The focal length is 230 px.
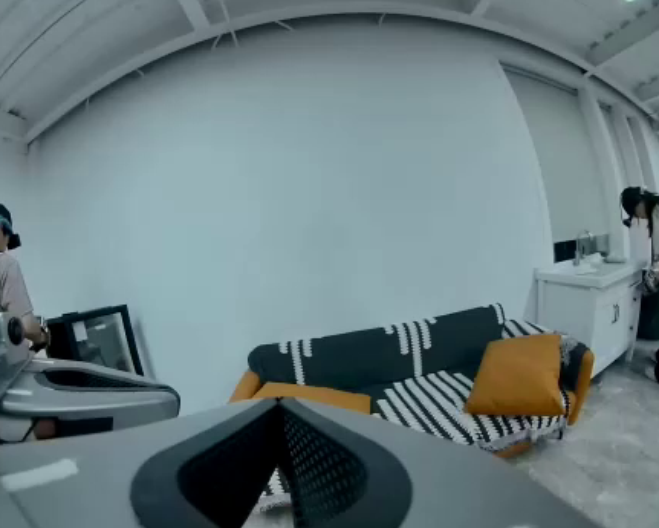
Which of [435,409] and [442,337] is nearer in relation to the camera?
[435,409]

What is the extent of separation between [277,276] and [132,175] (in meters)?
1.173

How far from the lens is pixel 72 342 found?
0.718 meters

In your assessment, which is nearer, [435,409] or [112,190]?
[435,409]

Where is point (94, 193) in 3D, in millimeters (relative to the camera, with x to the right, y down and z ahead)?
(-1582, -560, 1093)

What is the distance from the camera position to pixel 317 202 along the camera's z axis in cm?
126.0

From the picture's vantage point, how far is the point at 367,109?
1.293m

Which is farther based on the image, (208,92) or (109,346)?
(208,92)

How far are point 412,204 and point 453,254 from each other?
38.0 cm

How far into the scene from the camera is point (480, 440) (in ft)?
2.123

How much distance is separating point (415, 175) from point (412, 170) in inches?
1.22

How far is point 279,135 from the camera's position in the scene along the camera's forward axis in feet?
4.071

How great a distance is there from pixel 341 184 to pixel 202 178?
2.604ft

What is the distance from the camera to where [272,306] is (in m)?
1.228

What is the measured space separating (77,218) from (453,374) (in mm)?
2658

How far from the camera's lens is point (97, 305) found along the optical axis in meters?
1.090

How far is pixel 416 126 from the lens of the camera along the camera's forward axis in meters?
1.324

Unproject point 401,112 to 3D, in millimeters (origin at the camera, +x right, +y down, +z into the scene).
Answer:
(458, -917, 1315)

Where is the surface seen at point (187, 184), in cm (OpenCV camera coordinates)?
(-81.0, -49.3, 118.0)

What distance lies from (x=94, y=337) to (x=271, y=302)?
1068 millimetres

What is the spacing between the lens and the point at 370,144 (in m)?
1.292
